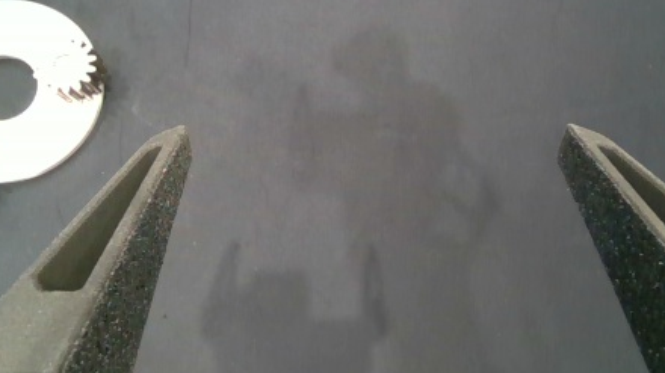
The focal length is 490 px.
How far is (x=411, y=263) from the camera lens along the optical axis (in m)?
0.37

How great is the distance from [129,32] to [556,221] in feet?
1.21

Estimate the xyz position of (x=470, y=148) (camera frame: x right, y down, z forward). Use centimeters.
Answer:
(11.0, -3.0, 39.1)

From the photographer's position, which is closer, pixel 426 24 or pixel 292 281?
pixel 292 281

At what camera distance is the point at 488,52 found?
40.5 centimetres

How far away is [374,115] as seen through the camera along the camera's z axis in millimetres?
386

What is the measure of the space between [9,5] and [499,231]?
1.350 ft

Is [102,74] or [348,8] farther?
[348,8]

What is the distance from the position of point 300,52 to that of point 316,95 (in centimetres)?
3.8

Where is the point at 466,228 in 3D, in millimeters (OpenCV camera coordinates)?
(103, 32, 382)

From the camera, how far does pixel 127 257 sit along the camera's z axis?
8.7cm

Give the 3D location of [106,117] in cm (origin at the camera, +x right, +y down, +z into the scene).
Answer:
(-16.9, -5.2, 36.3)

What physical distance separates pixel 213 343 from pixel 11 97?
23.5cm

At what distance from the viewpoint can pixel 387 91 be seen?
39.0 cm

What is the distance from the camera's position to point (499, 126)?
0.40 m

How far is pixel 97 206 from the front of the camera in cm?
9.7

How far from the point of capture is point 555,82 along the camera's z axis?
40.8cm

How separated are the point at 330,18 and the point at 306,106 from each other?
0.253 ft

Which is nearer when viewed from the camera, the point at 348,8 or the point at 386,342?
the point at 386,342

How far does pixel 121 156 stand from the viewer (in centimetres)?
36.0

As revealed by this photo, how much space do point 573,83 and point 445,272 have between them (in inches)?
7.70
